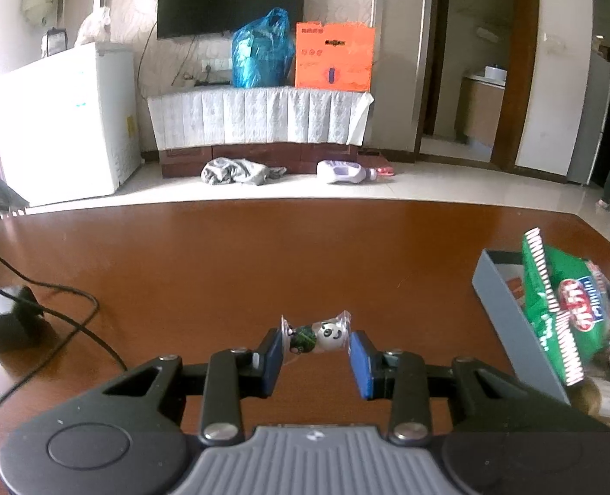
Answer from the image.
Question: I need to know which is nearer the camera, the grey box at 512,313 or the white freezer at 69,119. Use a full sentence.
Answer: In the depth comparison of the grey box at 512,313 and the white freezer at 69,119, the closer one is the grey box.

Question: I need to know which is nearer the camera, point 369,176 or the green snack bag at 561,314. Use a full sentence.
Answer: In the depth comparison of point 369,176 and the green snack bag at 561,314, the closer one is the green snack bag at 561,314.

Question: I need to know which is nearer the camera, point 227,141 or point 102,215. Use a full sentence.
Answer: In the depth comparison of point 227,141 and point 102,215, the closer one is point 102,215.

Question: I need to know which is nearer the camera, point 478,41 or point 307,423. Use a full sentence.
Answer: In the depth comparison of point 478,41 and point 307,423, the closer one is point 307,423.

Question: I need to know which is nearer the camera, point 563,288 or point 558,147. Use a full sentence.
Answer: In the depth comparison of point 563,288 and point 558,147, the closer one is point 563,288.

